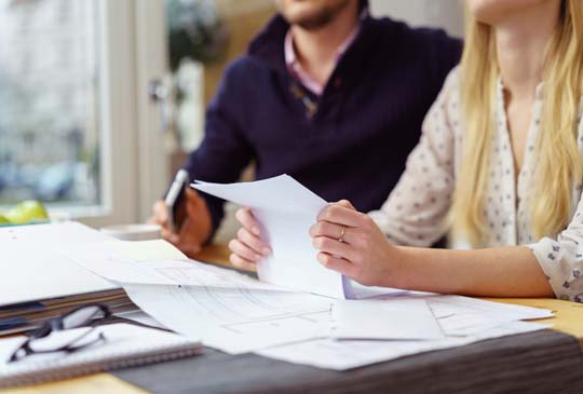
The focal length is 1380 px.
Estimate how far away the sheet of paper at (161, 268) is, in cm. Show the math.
Edge pixels: (64, 250), (282, 290)
Physical size ≈ 26.1 cm
Apparent size = √((282 - 64)² + (290 - 250)²) = 222 px
Depth = focal length × physical size / apparent size = 1380 × 26.1 / 222 = 162.2 cm
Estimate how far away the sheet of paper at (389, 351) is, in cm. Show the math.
Edge pixels: (259, 353), (547, 327)
Physical size ≈ 28.5 cm
Apparent size = √((547 - 259)² + (353 - 327)²) = 289 px
Depth = focal length × physical size / apparent size = 1380 × 28.5 / 289 = 136.1 cm
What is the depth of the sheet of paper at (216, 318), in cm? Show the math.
Edge pixels: (123, 289), (333, 300)
Physical size ≈ 23.1 cm
Apparent size = √((333 - 123)² + (300 - 289)²) = 210 px
Depth = focal length × physical size / apparent size = 1380 × 23.1 / 210 = 151.8 cm
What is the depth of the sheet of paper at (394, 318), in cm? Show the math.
Edge pixels: (331, 318), (436, 319)
Physical size ≈ 11.2 cm
Apparent size = √((436 - 331)² + (319 - 318)²) = 105 px
Depth = focal length × physical size / apparent size = 1380 × 11.2 / 105 = 147.2 cm
